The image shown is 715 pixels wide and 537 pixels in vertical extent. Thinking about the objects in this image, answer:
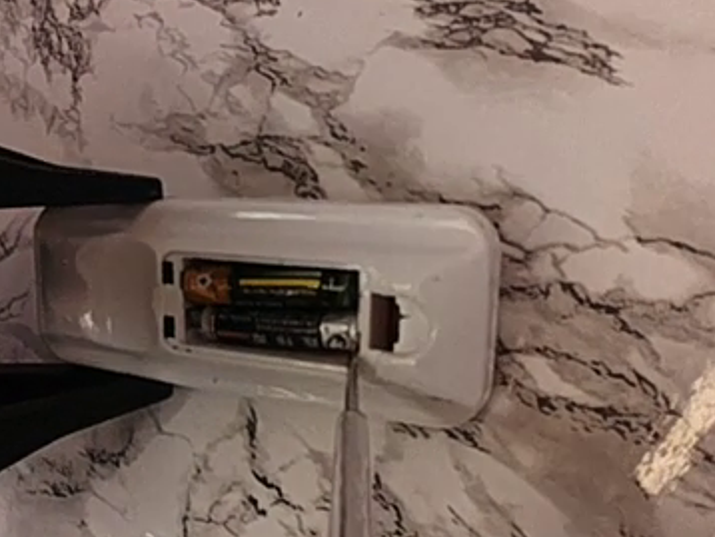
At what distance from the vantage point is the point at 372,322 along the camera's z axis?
147mm

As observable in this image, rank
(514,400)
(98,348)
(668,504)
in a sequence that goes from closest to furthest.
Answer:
(668,504)
(514,400)
(98,348)

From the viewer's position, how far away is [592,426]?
0.147 m

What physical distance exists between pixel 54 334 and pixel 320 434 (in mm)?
81

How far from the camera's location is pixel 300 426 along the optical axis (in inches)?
6.79

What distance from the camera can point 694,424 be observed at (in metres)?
0.139

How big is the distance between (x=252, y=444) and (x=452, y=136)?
99mm

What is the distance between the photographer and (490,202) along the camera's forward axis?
176 mm

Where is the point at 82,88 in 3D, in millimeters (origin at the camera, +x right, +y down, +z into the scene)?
(-111, -74, 258)

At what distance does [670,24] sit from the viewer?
17.5 centimetres

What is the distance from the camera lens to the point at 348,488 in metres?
0.116

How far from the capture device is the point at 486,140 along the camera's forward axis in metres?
0.183

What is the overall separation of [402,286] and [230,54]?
0.426 ft

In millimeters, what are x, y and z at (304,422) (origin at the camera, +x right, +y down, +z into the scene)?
(-13, 39, 173)

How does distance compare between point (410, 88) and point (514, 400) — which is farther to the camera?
point (410, 88)

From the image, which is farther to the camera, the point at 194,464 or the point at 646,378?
the point at 194,464

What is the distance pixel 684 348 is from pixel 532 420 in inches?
1.55

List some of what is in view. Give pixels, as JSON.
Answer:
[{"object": "clear-handled screwdriver", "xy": [346, 504]}]
